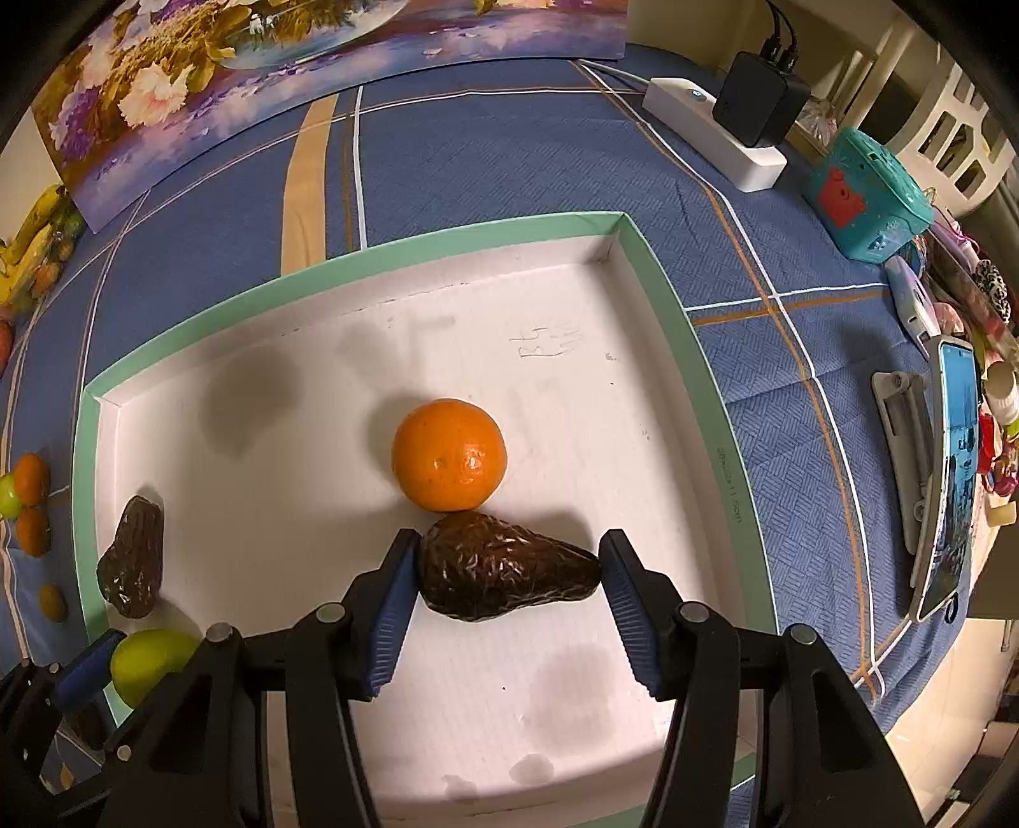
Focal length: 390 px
Input: If I exchange the positions of the power strip and the orange near (x=449, y=456), which way does the power strip travel in this photo, right or left?
Output: left
Input: If a pointer moved straight across the picture from right to left, would it pass the orange near (x=449, y=456) before the power strip?
Output: no
Input: Rebuilding this photo as paper cutout layers, should the orange near (x=449, y=456) be placed behind the power strip?
Output: no
Input: With fake shallow focus locked on the nearest part of the scene, which of the orange near (x=449, y=456) or the power strip would look crisper?
Output: the orange
